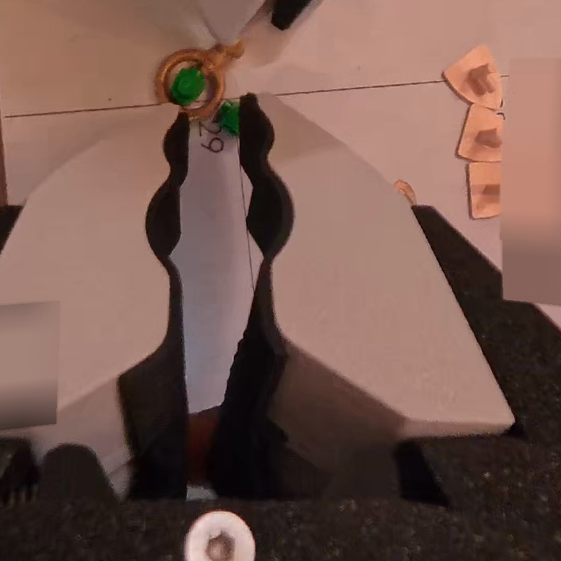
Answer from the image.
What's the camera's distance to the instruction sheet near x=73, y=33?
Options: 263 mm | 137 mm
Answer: 137 mm
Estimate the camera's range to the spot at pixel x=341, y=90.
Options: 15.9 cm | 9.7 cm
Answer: 15.9 cm
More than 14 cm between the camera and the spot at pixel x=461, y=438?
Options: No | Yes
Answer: No
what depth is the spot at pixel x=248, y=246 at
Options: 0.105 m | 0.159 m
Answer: 0.159 m
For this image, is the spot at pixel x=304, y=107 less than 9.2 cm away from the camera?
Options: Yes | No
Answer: No
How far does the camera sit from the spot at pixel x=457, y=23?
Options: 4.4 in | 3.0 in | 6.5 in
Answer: 6.5 in
